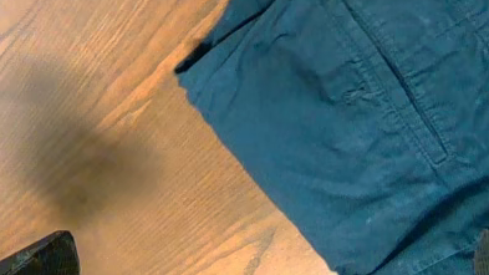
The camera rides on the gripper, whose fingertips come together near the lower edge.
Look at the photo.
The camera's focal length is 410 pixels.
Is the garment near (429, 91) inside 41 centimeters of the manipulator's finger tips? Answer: yes
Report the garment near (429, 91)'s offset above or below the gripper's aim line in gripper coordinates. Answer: down by 2.5 centimeters
